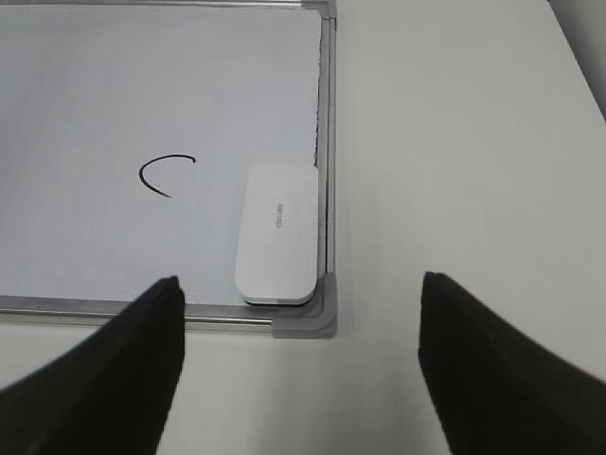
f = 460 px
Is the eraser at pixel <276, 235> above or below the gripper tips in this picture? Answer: In the picture, the eraser at pixel <276, 235> is above the gripper tips.
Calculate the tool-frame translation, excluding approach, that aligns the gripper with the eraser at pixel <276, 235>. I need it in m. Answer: To center the eraser at pixel <276, 235> on the tool axis, the gripper moves 0.015 m to the left and 0.104 m down.
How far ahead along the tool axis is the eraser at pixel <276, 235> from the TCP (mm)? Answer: Measured along the approach axis, the fingertips are short of the eraser at pixel <276, 235> by 241 mm.
